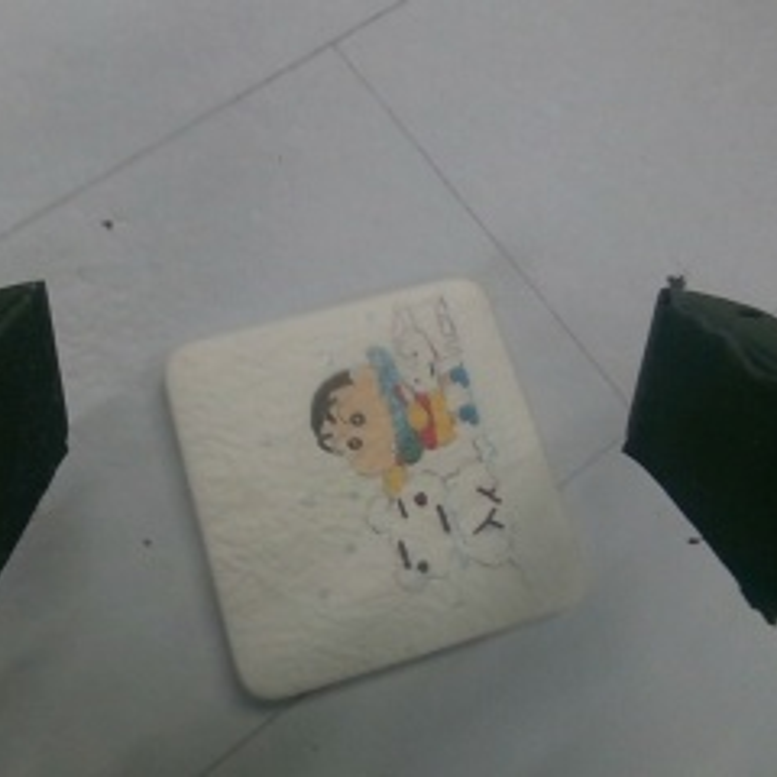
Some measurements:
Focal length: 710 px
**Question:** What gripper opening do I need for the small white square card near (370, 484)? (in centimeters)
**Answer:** 5.9cm

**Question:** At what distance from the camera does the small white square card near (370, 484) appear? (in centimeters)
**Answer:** 11.7cm

